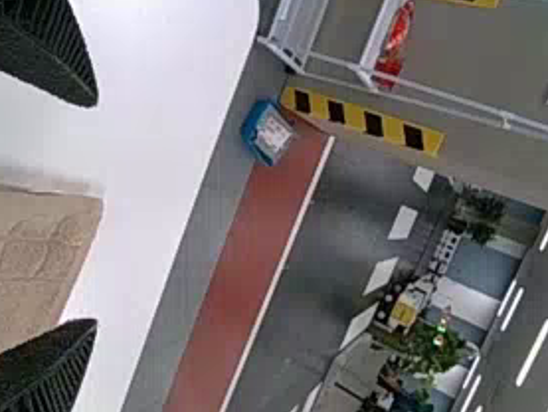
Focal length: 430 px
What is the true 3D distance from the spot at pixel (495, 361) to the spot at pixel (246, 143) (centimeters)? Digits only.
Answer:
1083
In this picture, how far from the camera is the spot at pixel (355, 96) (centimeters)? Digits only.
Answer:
196
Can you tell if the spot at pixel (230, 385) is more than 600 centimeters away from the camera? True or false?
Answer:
false
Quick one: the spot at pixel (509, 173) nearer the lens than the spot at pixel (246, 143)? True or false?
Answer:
true
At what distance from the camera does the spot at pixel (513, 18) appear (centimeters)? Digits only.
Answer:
173
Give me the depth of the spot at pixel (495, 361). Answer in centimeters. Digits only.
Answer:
1041
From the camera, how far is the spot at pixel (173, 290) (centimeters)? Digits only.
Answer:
202
